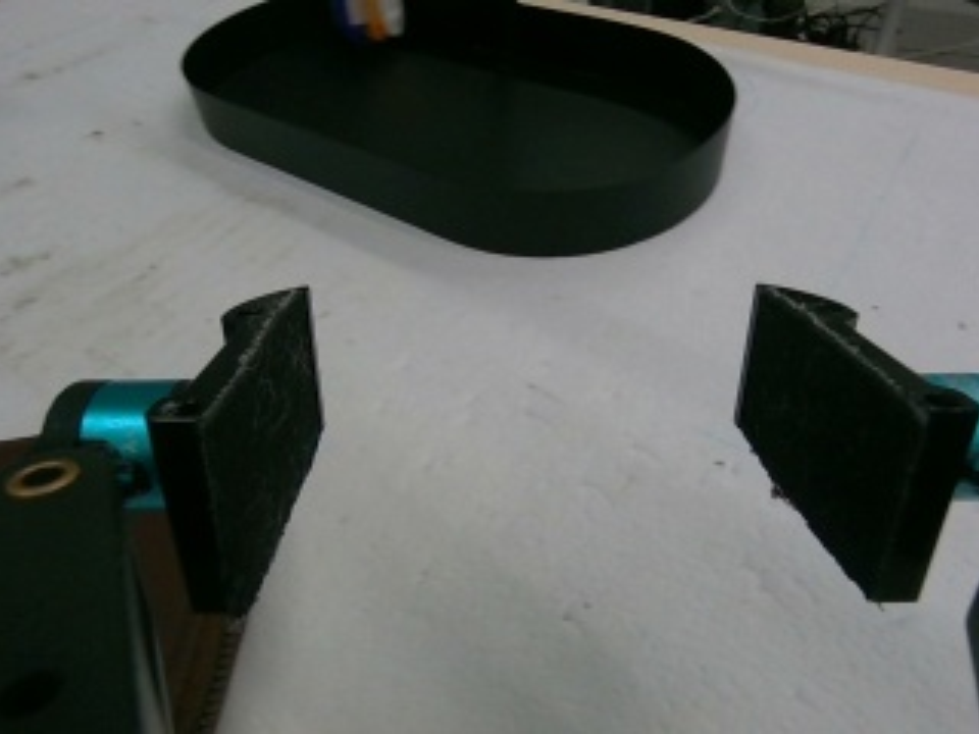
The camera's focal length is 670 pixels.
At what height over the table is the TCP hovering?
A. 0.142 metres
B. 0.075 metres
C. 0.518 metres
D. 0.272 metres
B
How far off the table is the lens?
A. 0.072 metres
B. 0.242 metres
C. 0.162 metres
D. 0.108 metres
C
